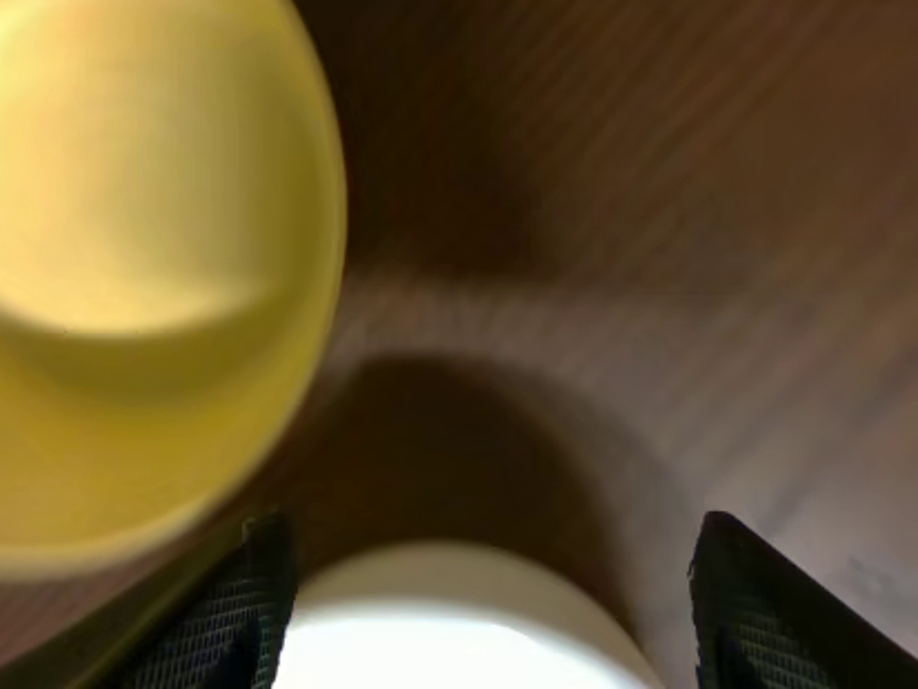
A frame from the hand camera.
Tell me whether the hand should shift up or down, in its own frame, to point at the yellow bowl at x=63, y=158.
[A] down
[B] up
B
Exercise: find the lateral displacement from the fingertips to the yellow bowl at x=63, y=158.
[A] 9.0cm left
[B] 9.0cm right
A
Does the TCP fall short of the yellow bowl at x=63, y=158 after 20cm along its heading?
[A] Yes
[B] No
B
